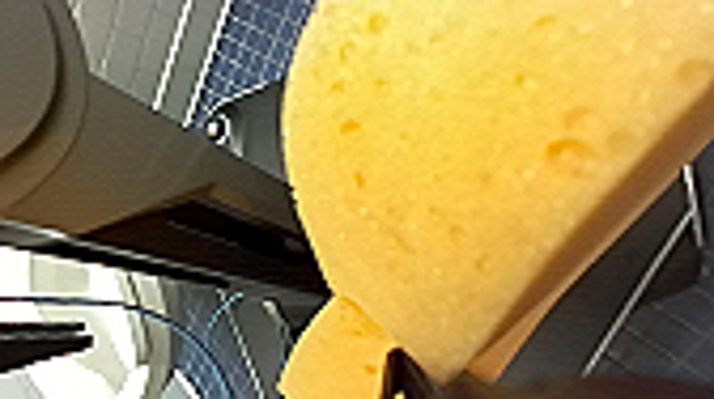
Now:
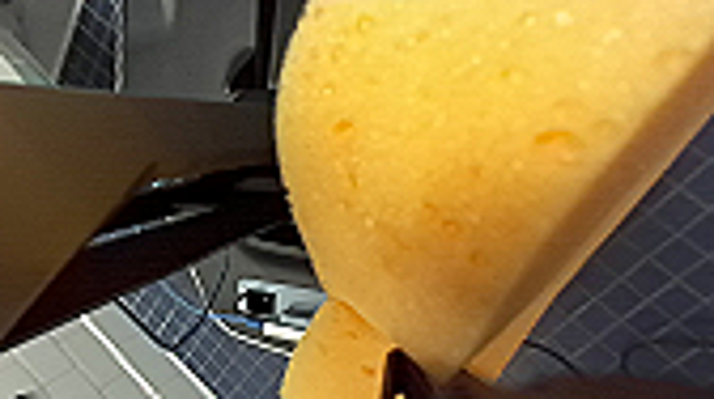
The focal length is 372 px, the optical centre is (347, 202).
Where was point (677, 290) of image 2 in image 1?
out of view
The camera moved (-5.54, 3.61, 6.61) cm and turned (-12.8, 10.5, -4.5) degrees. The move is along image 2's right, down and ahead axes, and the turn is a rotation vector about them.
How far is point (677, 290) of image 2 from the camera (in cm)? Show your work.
In image 1: out of view, so can't triangulate
Depth by eye ≈ 60.9 cm
